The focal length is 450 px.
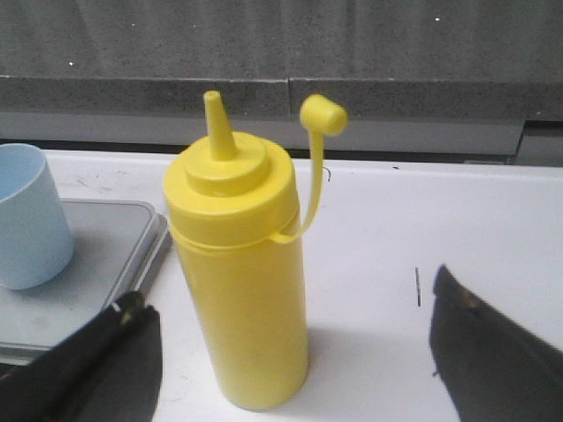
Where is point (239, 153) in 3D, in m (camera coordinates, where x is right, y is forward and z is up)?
(-0.018, 0.200, 0.025)

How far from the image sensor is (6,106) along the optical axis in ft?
1.674

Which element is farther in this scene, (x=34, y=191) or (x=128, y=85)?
(x=128, y=85)

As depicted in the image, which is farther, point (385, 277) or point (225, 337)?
point (385, 277)

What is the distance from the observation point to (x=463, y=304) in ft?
0.322

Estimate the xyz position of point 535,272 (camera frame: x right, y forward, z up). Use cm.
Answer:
(19.7, 35.7, -4.8)

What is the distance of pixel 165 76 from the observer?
46.1 cm

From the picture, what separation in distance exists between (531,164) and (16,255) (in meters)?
0.462

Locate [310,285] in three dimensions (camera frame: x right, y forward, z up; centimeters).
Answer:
(2.3, 36.3, -5.9)

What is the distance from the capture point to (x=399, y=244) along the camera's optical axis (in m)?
0.390

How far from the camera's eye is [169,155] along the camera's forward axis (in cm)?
52.2

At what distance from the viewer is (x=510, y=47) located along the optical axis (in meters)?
0.459

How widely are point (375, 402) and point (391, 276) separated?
10.5 centimetres

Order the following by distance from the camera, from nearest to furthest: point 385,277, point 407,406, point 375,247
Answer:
point 407,406 → point 385,277 → point 375,247

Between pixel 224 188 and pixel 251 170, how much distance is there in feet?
0.046

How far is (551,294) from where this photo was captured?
1.118 feet

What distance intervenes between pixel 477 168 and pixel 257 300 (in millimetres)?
334

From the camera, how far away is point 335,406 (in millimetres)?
288

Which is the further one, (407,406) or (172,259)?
(172,259)

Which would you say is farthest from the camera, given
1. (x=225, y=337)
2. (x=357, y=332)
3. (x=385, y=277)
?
(x=385, y=277)

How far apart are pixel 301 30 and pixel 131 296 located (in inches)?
19.49

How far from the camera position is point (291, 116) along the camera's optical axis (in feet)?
1.520

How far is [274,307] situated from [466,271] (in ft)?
0.665
